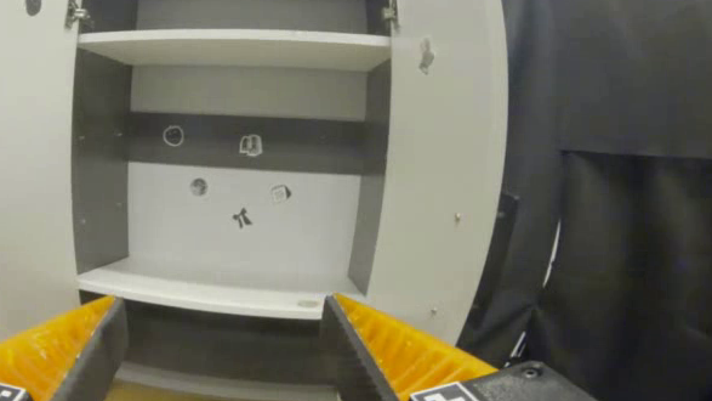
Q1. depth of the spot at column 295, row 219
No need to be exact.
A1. The camera is 35 in from the spot at column 295, row 219.

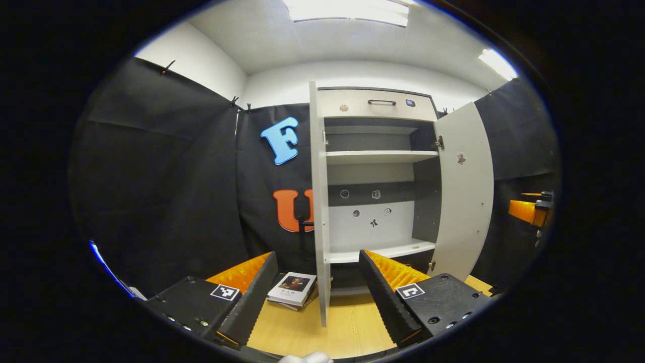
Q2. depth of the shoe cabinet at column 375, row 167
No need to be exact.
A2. The camera is 31 in from the shoe cabinet at column 375, row 167.

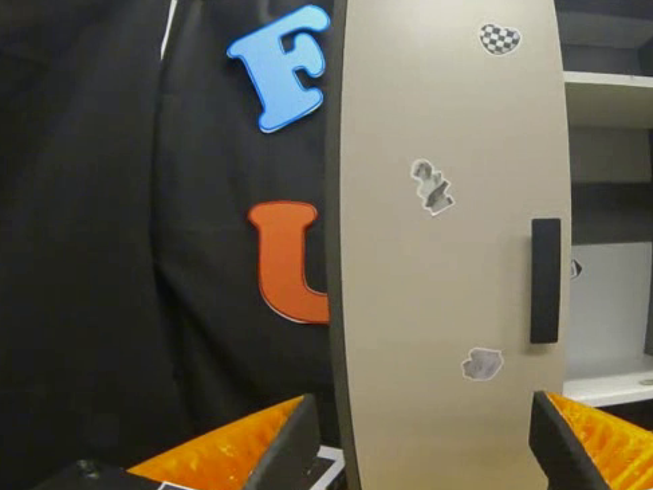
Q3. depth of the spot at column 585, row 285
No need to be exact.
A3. The camera is 25 in from the spot at column 585, row 285.

